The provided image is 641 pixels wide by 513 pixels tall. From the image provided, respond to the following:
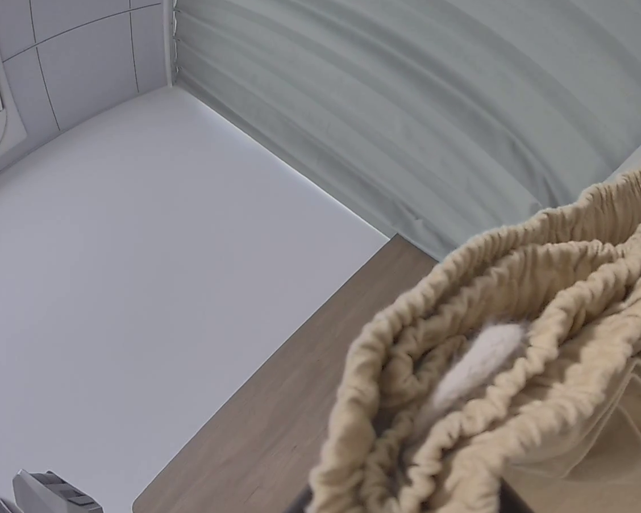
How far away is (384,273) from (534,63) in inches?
37.88

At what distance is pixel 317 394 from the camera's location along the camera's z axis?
3.046 ft

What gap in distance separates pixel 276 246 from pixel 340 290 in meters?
0.353

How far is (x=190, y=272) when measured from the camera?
120.9cm

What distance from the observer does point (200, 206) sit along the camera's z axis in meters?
1.424

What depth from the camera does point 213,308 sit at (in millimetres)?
1125

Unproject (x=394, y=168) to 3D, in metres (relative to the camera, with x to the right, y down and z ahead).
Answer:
(0.304, -0.383, 1.220)

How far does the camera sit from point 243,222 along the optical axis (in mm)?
1388

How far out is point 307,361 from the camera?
100.1cm

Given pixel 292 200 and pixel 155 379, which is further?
pixel 292 200

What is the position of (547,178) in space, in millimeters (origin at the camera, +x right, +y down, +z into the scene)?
(751, -282, 788)

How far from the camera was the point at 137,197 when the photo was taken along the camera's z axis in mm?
1425

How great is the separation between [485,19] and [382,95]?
476 mm

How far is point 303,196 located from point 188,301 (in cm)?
74.5

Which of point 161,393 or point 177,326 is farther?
point 177,326

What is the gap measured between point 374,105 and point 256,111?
0.762 metres

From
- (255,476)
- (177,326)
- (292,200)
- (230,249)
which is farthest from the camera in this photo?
(292,200)

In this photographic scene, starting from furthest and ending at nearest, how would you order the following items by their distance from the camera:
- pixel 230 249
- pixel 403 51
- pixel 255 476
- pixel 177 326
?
1. pixel 230 249
2. pixel 177 326
3. pixel 403 51
4. pixel 255 476

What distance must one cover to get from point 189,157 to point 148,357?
110.2 centimetres

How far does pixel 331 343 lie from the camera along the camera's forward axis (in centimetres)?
104.3

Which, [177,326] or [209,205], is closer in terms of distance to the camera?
[177,326]

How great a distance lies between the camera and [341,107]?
1222mm

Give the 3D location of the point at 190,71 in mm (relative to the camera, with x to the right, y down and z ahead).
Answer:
(-947, -1236, 1841)
